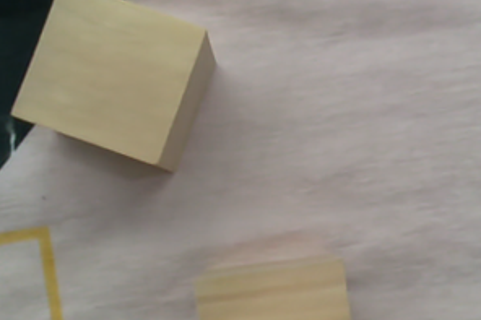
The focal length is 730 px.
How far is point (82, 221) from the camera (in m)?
0.345
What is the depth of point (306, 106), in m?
0.350
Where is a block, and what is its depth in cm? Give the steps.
Position in the image: (124, 60)
Edges: (93, 143), (142, 7)
Size in pixels = √((142 − 93)² + (143 − 7)²) = 145 px
Physical size ≈ 5.7 cm
Distance from the camera = focal length × physical size / size in pixels = 730 × 5.7 / 145 = 28.7 cm
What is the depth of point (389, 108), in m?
0.351
